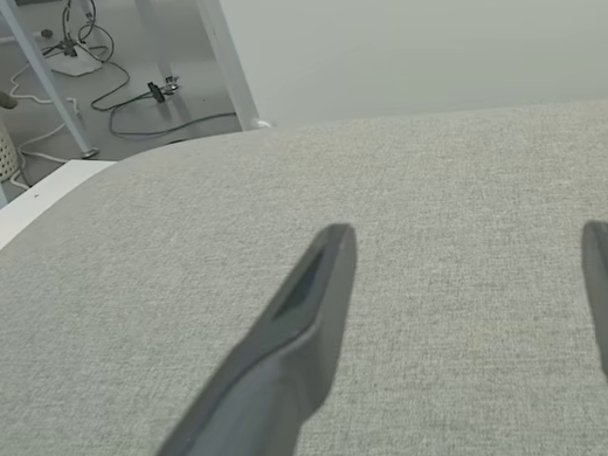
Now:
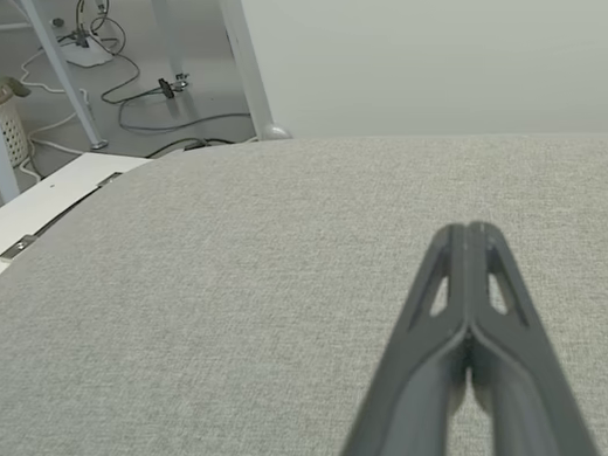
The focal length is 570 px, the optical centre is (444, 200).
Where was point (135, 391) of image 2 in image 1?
[87, 408]
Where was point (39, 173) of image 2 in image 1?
[28, 185]
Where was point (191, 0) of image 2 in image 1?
[175, 3]
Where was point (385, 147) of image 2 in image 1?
[367, 129]
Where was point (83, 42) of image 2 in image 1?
[71, 51]
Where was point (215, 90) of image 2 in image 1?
[207, 91]
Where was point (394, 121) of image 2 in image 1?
[383, 106]
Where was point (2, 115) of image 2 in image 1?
out of view
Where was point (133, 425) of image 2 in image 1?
[84, 447]
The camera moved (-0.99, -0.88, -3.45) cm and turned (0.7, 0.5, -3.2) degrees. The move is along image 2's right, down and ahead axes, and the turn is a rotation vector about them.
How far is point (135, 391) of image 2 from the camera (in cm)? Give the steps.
Same point in image 1: (87, 408)
Lens distortion: too large to triangulate
Depth by eye ~ 27.0 cm
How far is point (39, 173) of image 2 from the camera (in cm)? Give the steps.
Same point in image 1: (28, 185)
Lens distortion: too large to triangulate
Depth by eye ~ 124.5 cm
